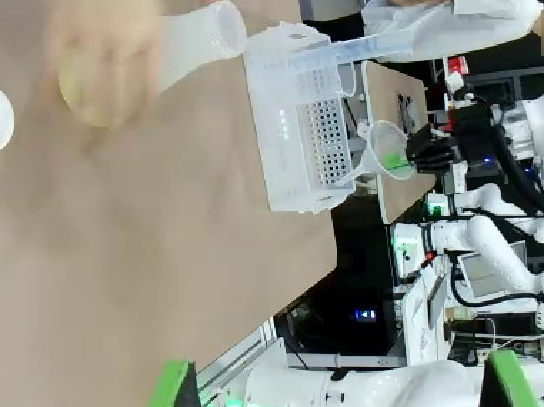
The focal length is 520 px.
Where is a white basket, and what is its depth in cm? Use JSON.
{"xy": [297, 110], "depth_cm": 89.3}
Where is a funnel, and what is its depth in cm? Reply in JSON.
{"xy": [383, 153], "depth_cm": 77.5}
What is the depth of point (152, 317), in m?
0.508
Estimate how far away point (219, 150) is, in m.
0.656
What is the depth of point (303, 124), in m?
0.914
